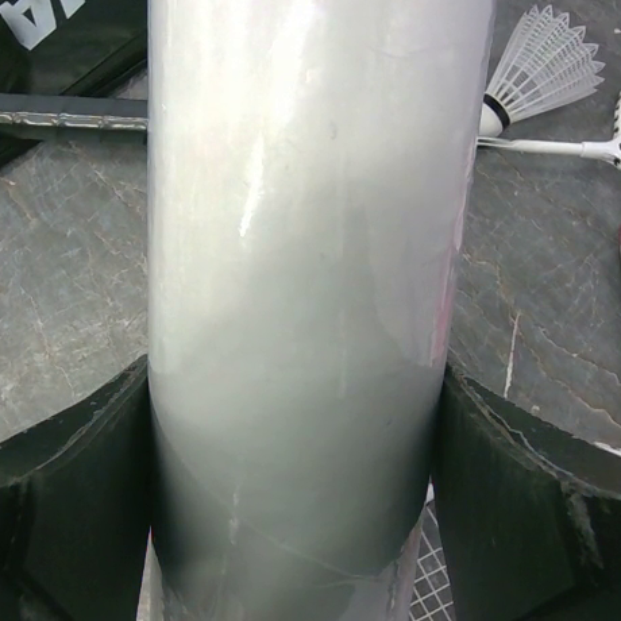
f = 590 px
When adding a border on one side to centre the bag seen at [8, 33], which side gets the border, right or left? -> Left.
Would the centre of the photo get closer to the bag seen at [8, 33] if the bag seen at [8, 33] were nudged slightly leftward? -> No.
